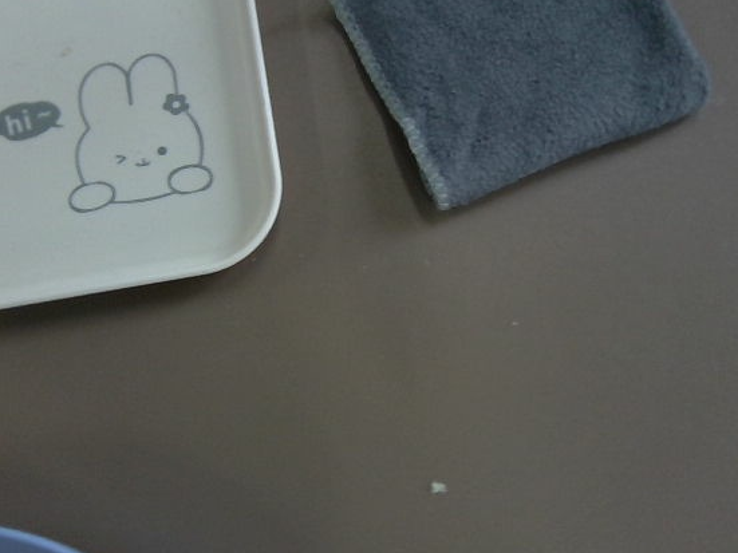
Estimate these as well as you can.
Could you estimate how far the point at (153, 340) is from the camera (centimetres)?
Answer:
25.0 cm
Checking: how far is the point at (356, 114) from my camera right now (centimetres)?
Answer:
25.8 cm
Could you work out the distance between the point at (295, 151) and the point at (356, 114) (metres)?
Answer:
0.030 m
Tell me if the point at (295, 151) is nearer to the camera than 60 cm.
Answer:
yes
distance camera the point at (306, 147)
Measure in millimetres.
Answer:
256 mm
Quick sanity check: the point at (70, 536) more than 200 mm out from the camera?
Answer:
yes
